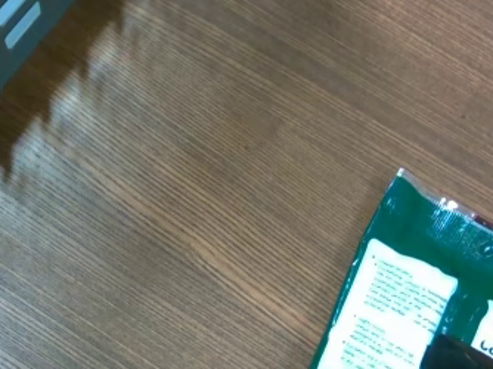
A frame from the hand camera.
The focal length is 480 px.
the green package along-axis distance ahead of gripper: 14.7cm.
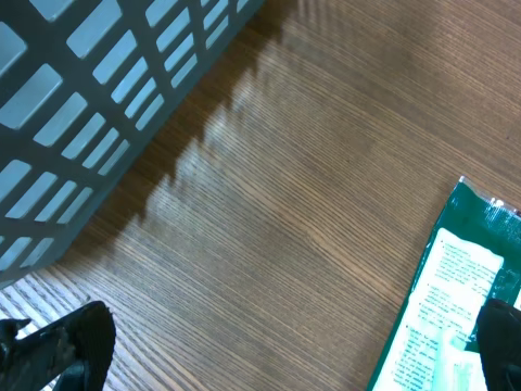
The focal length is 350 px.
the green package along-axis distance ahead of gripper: 14.7cm.
